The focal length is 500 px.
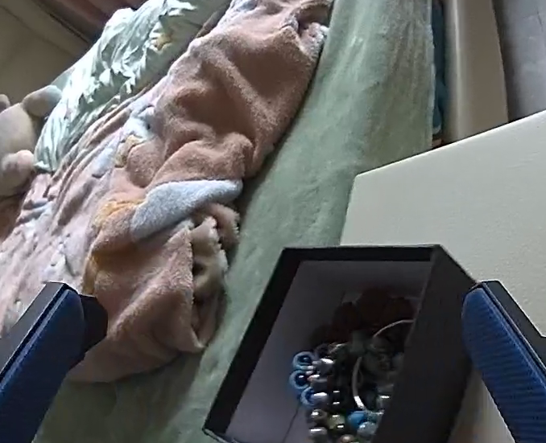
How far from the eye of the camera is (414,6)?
1.864 ft

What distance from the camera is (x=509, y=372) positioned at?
0.306ft

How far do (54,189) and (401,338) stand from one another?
1.092 metres

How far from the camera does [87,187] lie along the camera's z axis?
641 millimetres

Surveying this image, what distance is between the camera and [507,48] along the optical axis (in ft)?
3.091

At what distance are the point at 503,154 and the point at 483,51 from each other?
536 mm

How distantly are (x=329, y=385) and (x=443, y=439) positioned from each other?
0.203 ft

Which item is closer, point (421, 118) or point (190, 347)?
point (190, 347)

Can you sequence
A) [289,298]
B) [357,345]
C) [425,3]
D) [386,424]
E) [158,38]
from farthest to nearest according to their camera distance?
[158,38]
[425,3]
[289,298]
[357,345]
[386,424]

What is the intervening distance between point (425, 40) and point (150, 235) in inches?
15.32

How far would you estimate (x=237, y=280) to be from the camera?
15.97 inches

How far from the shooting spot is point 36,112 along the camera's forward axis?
1478 millimetres

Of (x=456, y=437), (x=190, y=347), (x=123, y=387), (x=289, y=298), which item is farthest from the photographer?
(x=123, y=387)

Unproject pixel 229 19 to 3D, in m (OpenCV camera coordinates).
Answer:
(-0.057, -0.259, 0.602)

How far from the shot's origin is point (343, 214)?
0.364 metres

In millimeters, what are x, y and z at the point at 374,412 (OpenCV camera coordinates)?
(47, 89, 216)

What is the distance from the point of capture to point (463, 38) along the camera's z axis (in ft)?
2.168

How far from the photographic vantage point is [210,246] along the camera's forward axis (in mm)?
409

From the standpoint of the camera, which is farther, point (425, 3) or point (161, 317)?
point (425, 3)

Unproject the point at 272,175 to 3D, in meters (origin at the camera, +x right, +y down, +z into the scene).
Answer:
(0.000, -0.042, 0.457)

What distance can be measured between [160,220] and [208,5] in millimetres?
541

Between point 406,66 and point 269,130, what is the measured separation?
0.537 ft
